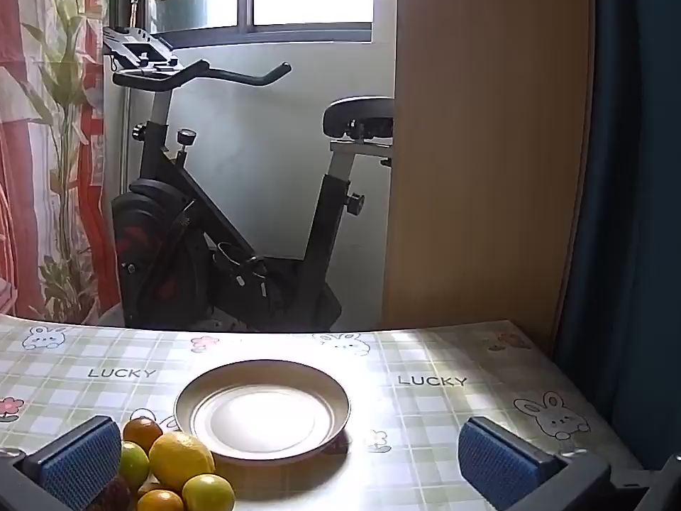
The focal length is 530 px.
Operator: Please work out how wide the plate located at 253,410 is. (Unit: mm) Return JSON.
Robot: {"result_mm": 187}
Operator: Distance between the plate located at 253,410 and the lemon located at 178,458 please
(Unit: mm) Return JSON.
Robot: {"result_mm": 148}
